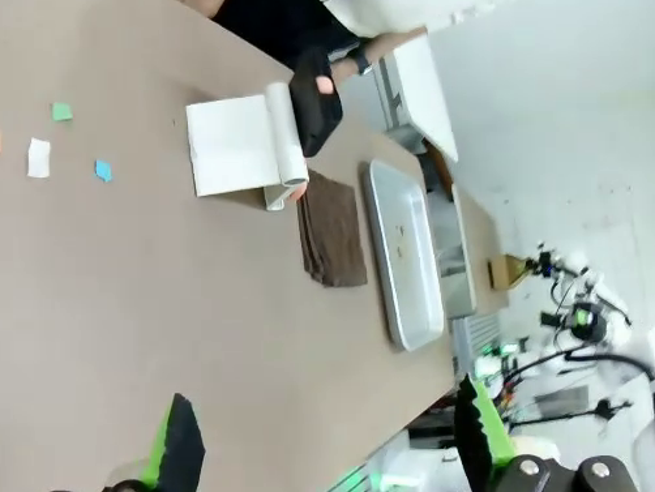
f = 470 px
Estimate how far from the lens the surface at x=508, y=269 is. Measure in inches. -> 114.9 inches
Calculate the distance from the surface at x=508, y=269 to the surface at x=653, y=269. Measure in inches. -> 65.5 inches
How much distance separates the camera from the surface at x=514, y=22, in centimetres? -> 316.2 centimetres
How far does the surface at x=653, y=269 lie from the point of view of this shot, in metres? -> 3.363 metres
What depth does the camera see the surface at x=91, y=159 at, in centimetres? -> 35.4 centimetres
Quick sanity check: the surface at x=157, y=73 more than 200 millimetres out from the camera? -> yes
